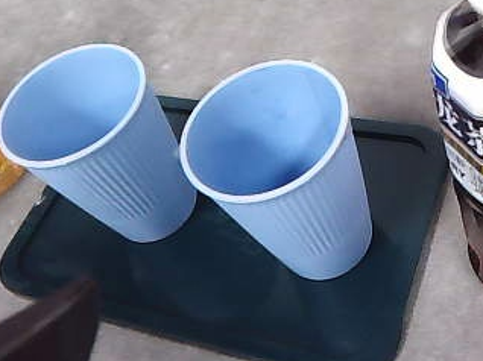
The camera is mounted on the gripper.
Does the blue cup at pixel (82, 120) surpass 10 cm in width? Answer yes or no. No.
What would a ruler say the blue cup at pixel (82, 120) is, lengthwise, in centimetres? Digits only. 11.7
What's the distance to the blue cup at pixel (82, 120) from the camera position, in centimetres? Digits only. 40.9
Estimate the distance that separates the dark tray at pixel (207, 287) and the blue cup at pixel (82, 120). Measure in centimetres. Digits only. 12.4
